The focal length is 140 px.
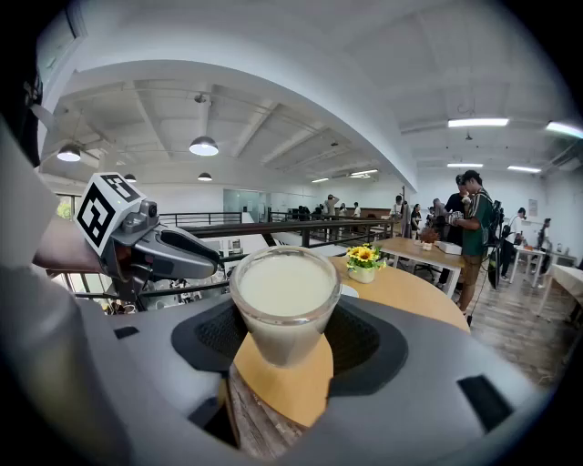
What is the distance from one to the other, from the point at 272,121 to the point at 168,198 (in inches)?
196.08

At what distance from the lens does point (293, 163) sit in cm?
607.5

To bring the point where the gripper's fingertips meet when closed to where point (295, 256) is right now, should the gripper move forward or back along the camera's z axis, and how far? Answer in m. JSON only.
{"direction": "back", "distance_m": 0.022}

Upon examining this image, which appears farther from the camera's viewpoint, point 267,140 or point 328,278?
point 267,140

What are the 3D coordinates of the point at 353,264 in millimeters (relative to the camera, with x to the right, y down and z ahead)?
(303, 165, 611)

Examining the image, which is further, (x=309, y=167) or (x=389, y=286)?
(x=309, y=167)

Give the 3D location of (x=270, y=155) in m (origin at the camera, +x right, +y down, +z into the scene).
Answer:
(-0.862, -3.238, 5.513)

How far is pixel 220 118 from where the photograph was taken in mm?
2972

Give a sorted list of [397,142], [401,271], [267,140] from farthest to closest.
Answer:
[267,140], [397,142], [401,271]

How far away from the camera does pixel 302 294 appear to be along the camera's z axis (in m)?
0.064

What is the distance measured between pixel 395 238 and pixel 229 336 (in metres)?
2.446

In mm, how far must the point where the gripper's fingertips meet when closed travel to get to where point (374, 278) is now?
742

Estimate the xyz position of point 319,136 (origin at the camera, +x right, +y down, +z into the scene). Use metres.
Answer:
(0.909, -2.891, 3.766)

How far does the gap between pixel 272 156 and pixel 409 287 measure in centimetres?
612.3

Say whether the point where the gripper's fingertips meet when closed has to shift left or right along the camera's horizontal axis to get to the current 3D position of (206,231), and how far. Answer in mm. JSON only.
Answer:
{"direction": "left", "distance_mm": 492}

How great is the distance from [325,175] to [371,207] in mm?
2738

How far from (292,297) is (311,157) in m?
6.148

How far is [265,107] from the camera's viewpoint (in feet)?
8.147

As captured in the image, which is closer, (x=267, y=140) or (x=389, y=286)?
(x=389, y=286)

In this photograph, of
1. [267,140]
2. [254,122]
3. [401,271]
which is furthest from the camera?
[267,140]

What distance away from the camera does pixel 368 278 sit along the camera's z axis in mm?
593

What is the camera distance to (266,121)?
328.7 cm

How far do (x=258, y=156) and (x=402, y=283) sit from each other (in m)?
6.455

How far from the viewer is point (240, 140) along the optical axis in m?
4.287

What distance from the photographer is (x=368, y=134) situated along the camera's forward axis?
5.355 ft

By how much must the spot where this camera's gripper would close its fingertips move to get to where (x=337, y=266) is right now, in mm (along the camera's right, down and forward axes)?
(305, 176, 717)

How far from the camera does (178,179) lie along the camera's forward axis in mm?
4547
